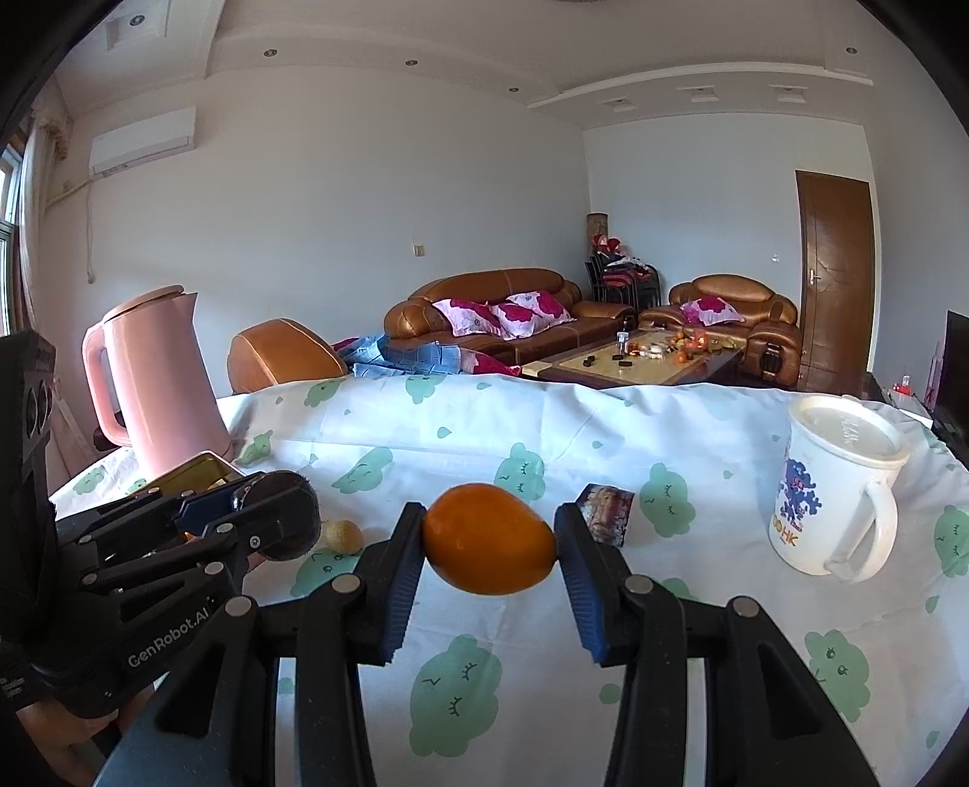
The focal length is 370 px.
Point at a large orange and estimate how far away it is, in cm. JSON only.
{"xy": [486, 542], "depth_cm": 9.9}
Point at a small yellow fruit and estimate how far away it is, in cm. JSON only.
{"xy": [341, 534], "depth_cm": 23.3}
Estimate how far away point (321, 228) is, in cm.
217.7
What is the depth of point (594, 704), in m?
0.126
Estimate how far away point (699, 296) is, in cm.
305.8
